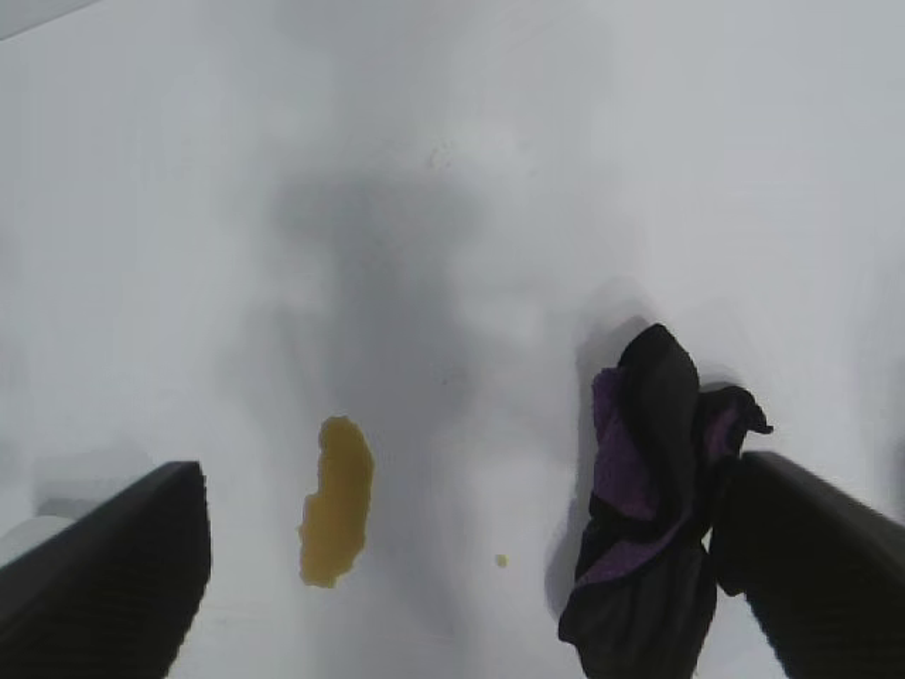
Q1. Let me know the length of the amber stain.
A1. About 77 mm

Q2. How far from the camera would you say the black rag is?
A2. About 241 mm

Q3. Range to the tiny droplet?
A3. About 298 mm

